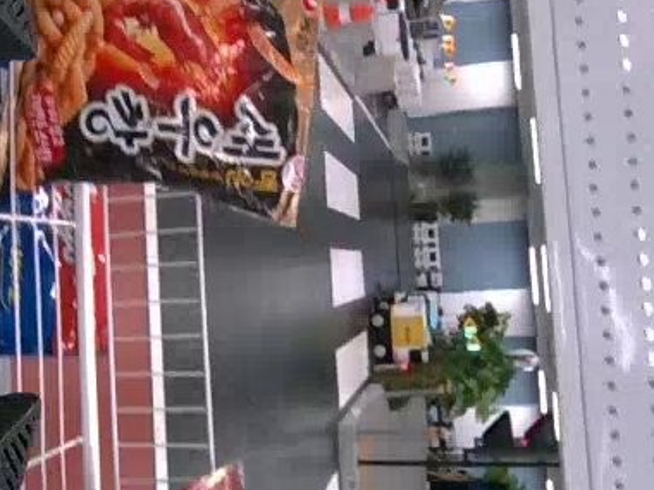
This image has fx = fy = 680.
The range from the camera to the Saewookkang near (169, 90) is 0.434m.
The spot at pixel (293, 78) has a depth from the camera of 0.453m.
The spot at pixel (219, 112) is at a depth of 0.440m.
